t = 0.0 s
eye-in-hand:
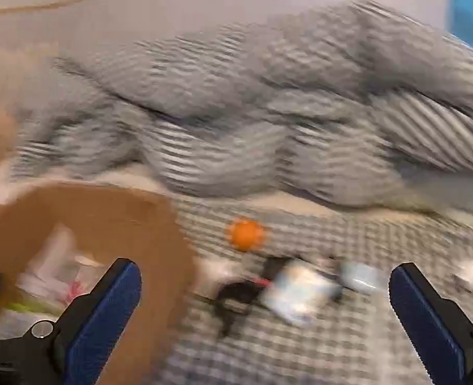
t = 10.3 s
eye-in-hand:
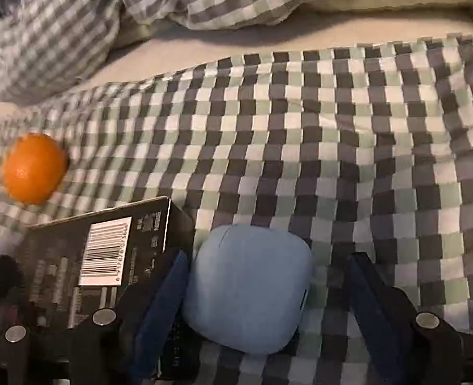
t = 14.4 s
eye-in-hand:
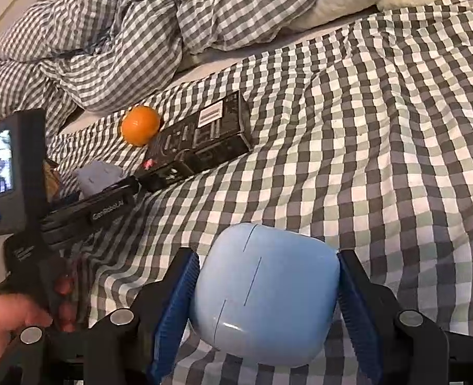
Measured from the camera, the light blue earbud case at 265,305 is 9.3cm away.
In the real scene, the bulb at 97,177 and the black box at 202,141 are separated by 10.4cm, point to point.
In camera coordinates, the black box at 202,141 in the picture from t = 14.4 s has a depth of 29.3cm.
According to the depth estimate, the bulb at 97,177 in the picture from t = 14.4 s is 28.0cm from the camera.
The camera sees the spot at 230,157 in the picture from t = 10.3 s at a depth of 16.8cm.
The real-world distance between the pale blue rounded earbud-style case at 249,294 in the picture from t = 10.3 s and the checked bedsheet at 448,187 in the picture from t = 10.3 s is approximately 8.8cm.
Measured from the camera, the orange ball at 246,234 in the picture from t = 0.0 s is 50.2cm away.
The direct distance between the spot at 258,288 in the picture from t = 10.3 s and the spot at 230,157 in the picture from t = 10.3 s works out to 7.9cm.
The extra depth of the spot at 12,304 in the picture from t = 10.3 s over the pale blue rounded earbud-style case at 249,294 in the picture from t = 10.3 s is 2.9cm.
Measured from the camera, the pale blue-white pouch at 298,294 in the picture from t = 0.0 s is 37.3cm away.
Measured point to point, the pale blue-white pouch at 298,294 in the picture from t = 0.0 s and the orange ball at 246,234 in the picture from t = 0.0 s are 15.3cm apart.
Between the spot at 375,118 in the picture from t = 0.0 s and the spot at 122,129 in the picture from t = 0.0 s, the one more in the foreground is the spot at 375,118 in the picture from t = 0.0 s.
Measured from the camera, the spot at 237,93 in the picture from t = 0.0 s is 59.0cm away.
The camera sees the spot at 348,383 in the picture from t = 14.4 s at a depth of 12.4cm.
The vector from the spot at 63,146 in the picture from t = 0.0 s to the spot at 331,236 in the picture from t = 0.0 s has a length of 68.6cm.
